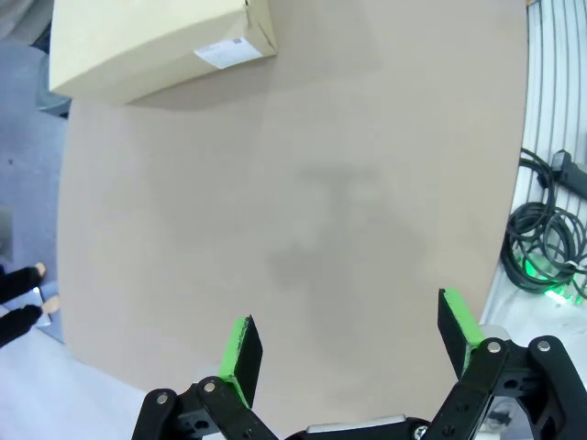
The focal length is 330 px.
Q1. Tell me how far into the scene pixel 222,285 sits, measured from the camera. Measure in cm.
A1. 39.1cm

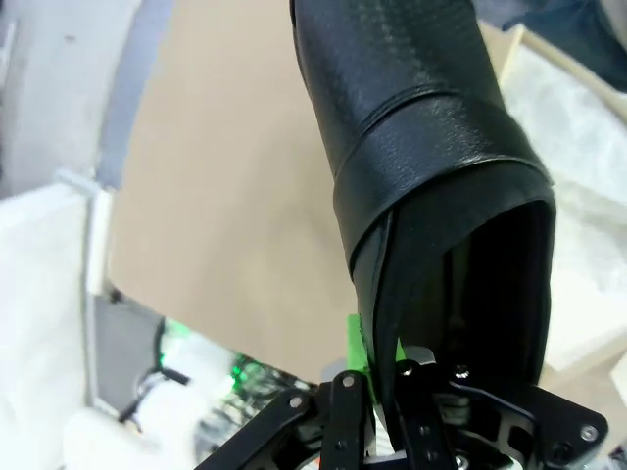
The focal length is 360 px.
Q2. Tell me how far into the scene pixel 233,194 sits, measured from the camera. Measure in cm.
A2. 48.4cm

